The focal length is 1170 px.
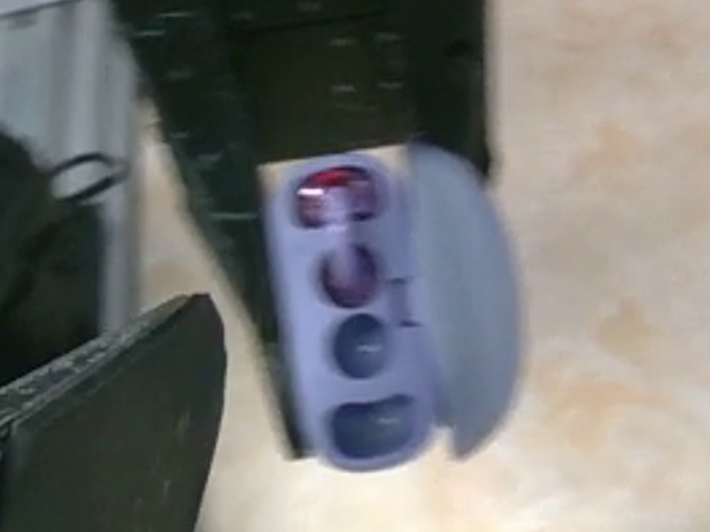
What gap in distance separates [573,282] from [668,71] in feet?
0.52

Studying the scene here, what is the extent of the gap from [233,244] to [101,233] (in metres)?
0.45

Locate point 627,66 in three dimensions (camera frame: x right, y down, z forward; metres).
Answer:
(0.160, -0.118, 0.672)

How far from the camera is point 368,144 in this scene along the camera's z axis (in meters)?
0.27

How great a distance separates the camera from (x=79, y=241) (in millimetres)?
669

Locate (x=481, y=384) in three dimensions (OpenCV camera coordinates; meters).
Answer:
(0.024, 0.022, 0.217)

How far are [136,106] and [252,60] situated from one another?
0.52 m

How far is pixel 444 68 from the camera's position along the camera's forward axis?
0.24 metres

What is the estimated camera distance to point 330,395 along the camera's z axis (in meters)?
0.24

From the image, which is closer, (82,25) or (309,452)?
(309,452)

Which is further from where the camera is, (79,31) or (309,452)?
(79,31)

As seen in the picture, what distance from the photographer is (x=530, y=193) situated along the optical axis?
631 millimetres

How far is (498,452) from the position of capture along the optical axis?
54.3cm

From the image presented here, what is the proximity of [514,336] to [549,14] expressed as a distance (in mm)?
534

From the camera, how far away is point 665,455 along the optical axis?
0.52 metres

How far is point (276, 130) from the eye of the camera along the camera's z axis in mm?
273

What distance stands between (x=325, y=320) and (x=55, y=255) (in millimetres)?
409

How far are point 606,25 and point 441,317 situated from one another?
1.714 feet

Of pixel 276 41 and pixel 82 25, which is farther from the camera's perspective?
pixel 82 25

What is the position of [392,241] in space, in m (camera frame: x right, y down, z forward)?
(0.008, -0.005, 0.235)

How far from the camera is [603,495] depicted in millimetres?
513
